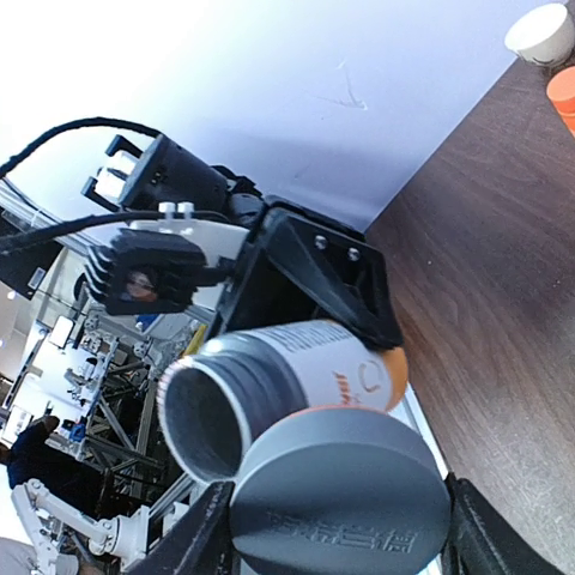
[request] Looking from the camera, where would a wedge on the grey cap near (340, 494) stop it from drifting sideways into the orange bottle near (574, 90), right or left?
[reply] right
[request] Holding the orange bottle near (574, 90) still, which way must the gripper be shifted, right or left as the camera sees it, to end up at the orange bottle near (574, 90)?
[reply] right
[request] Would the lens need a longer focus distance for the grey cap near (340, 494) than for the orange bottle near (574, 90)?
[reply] no
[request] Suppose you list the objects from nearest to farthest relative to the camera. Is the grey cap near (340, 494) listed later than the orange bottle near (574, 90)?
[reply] no
